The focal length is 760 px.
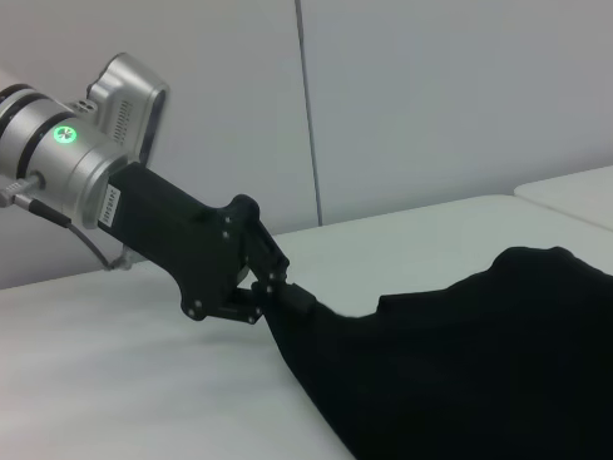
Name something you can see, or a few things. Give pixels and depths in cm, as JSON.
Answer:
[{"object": "shirt", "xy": [543, 391], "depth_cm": 40.9}]

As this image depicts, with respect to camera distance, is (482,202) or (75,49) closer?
(75,49)

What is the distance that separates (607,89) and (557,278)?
0.397 metres

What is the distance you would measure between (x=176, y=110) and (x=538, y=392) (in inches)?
17.40

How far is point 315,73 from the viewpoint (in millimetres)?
745

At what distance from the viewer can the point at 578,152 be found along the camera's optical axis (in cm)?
86.5

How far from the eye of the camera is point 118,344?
0.543m

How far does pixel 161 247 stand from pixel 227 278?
0.045 meters

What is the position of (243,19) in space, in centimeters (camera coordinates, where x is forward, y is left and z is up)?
(71.1, 5.7, 19.4)

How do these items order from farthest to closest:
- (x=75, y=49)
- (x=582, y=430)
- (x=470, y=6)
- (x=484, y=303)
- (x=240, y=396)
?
1. (x=470, y=6)
2. (x=75, y=49)
3. (x=484, y=303)
4. (x=240, y=396)
5. (x=582, y=430)

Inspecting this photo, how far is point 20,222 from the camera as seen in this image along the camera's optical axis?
27.64 inches

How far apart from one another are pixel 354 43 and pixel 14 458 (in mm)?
496

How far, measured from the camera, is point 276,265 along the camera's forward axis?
485mm

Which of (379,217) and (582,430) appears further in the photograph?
(379,217)

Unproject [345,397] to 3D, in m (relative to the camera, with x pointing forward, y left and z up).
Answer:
(0.422, -0.022, -0.094)

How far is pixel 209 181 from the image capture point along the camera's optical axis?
743 mm

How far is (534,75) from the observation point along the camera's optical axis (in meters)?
0.819

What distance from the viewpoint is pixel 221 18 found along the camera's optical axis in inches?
27.72
